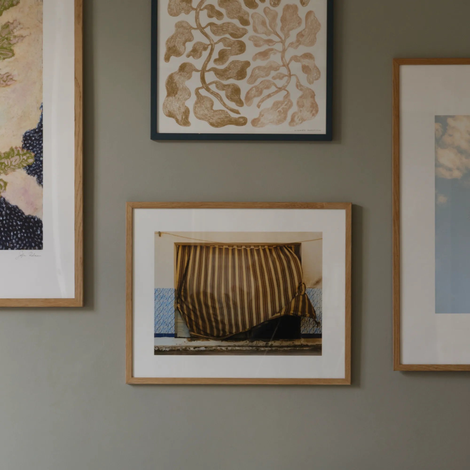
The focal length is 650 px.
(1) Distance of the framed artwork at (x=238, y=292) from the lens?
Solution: 1.46 m from the camera.
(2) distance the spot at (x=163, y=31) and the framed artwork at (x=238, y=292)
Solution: Estimated: 0.61 m.
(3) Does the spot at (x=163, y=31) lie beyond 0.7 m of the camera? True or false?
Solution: True.
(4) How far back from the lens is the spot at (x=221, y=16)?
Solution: Maybe 1.47 m.
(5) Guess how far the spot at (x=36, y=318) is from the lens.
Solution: Around 1.47 m.
